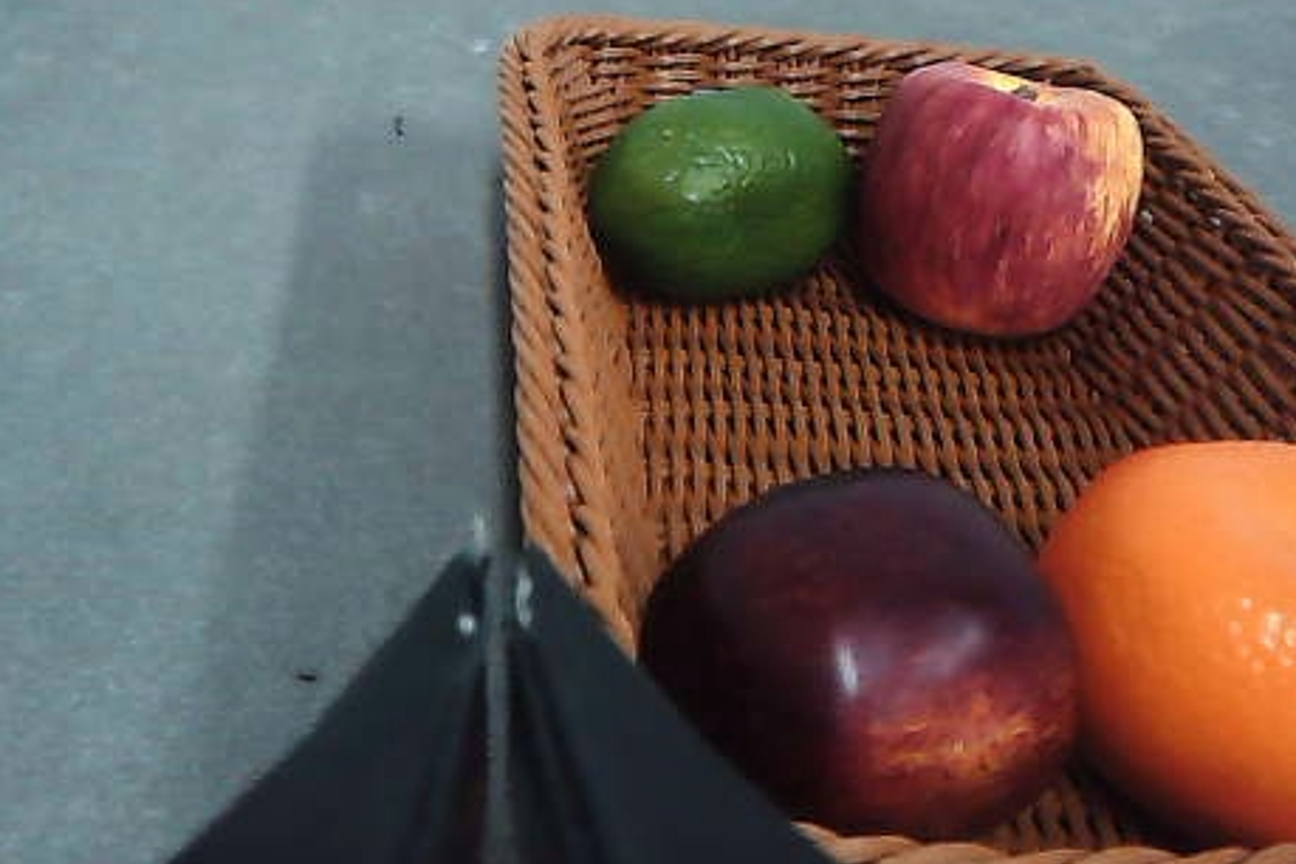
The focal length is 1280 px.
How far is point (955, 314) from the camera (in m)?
0.346
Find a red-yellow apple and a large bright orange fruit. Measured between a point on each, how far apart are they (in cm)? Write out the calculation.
Red-yellow apple: pixel (998, 199), depth ≈ 32.7 cm
Large bright orange fruit: pixel (1212, 566), depth ≈ 21.3 cm
Difference in the image plane ≈ 6.8 cm
Depth difference = 32.7 - 21.3 = 11.4 cm
Total distance = √(difference in the image plane² + depth difference²) = √(6.8² + 11.4²) = 13.3 cm
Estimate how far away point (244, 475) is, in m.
0.306
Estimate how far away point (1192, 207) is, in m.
0.348
